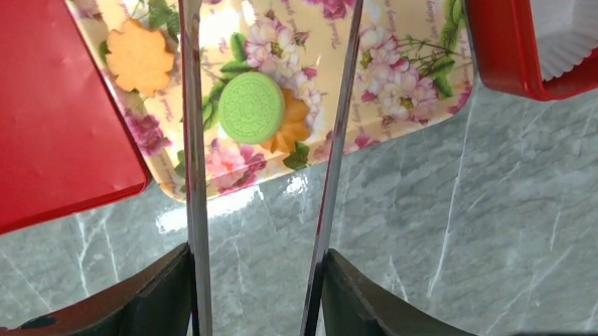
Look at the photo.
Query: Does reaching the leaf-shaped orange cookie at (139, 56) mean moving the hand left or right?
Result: Left for the leaf-shaped orange cookie at (139, 56).
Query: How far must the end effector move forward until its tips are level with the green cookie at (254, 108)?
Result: About 12.0 cm along the axis.
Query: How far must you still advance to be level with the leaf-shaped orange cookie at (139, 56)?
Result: Around 14.2 cm to go.
